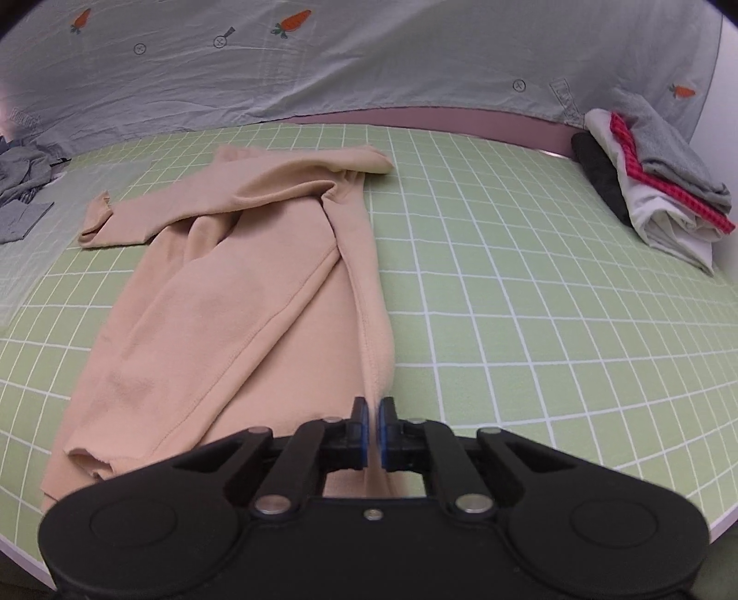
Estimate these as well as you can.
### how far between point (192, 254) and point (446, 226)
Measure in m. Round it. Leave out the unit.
0.25

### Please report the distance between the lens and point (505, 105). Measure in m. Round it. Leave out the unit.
0.54

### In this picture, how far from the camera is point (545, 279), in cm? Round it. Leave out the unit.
31

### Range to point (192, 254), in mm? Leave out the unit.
258

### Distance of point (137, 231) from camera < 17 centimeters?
No

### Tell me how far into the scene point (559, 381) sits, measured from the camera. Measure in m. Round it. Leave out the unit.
0.23

